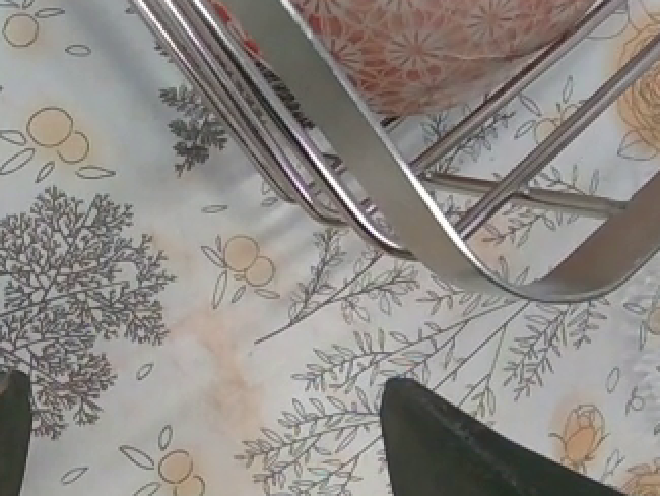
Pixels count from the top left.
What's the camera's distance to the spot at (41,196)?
about 192 mm
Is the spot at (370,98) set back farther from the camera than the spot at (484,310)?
no
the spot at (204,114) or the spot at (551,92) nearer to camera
the spot at (204,114)
